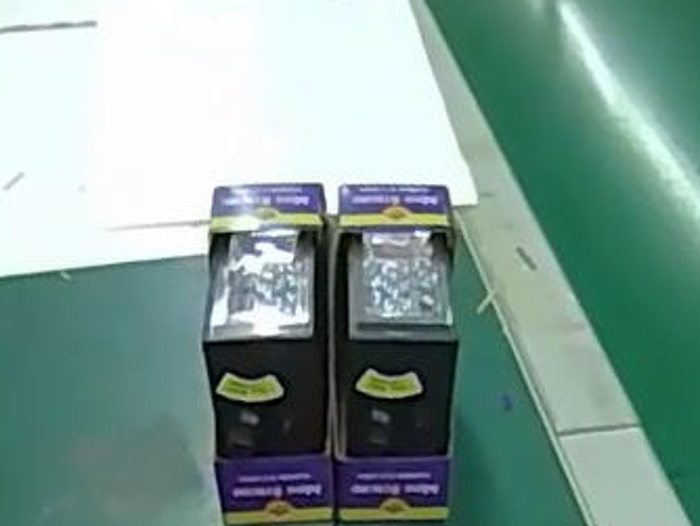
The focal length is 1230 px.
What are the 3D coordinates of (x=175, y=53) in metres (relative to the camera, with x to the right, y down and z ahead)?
(-0.138, -0.165, 1.001)

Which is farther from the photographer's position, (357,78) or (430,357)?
(357,78)

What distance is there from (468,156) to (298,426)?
0.297m

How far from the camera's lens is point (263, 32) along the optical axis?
94.4cm

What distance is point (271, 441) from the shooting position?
463 mm

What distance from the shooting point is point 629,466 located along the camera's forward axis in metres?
0.524

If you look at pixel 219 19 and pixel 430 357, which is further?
pixel 219 19

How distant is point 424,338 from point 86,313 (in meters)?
0.226

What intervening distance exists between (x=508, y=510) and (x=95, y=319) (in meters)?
0.227

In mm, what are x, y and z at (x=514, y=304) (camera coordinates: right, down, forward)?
(82, 21, 615)

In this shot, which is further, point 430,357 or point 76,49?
point 76,49

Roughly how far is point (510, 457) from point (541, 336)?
3.37 inches

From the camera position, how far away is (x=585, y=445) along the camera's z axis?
53.1 centimetres

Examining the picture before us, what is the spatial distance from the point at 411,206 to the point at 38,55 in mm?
402

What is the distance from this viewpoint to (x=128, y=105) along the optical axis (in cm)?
104.6

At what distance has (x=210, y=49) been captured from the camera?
97.4 centimetres

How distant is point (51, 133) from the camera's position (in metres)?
0.718

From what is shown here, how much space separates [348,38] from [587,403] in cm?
42.0

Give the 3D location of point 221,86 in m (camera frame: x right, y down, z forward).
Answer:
(-0.100, -0.136, 0.980)

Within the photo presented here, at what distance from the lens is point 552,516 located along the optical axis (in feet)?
1.646

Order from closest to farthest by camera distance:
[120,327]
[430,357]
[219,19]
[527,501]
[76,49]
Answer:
[430,357], [527,501], [120,327], [76,49], [219,19]

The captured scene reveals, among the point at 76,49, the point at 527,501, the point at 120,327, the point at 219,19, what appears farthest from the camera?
the point at 219,19

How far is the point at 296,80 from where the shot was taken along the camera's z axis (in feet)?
3.044
